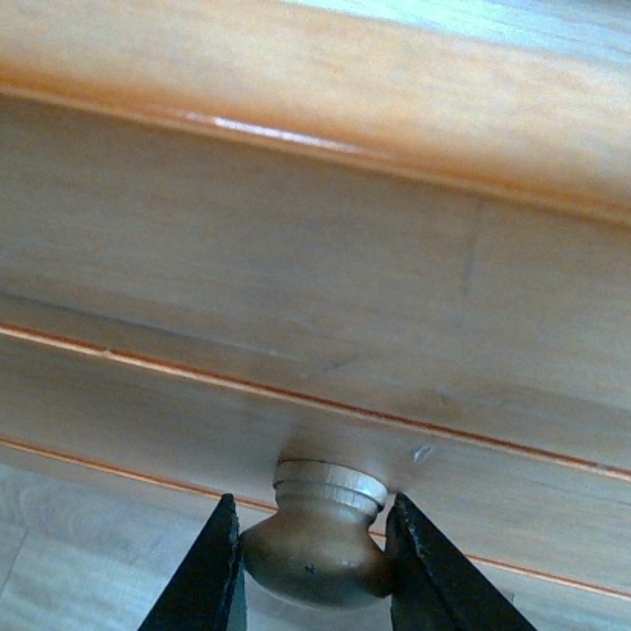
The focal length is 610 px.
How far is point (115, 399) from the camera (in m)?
0.081
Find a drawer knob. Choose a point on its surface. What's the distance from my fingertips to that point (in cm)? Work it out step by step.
Where the fingertips would meet: pixel (299, 510), depth ≈ 10.0 cm
Drawer knob: pixel (315, 547), depth ≈ 8.2 cm
Forward = object depth - fingertip depth = 8.2 - 10.0 = -1.8 cm
Right of the fingertips ≈ 0.1 cm
Down from the fingertips ≈ 0.1 cm
Straight-line distance = √(forward² + right² + down²) = √((-1.8)² + 0.1² + 0.1²) = 1.8 cm
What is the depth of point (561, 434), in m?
0.072
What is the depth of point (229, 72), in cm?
4.5
